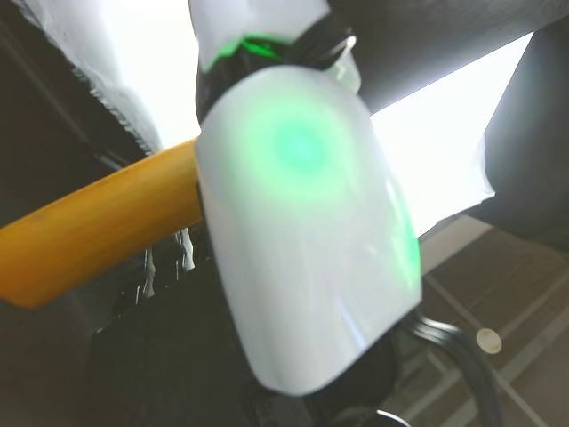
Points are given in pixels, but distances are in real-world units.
The spot at pixel column 499, row 245 to the spot at pixel column 433, row 269, how far?
~0.62 metres
Find the depth of the spot at pixel column 433, row 269.
~2.16 metres
What distance separates the spot at pixel column 475, row 261 from the spot at pixel column 499, row 277?
~0.20 metres
What is the depth value of the spot at pixel column 475, row 261?
~2.21 metres
Looking at this photo, what's the depth of the spot at pixel column 451, row 396?
~1.87 metres
Give the depth of the spot at pixel column 552, row 339 relative to the camera.
~1.95 metres
What's the camera's distance to the spot at pixel column 499, row 277?
~2.16 metres
Camera distance of the spot at pixel column 499, row 245?
~2.27 metres
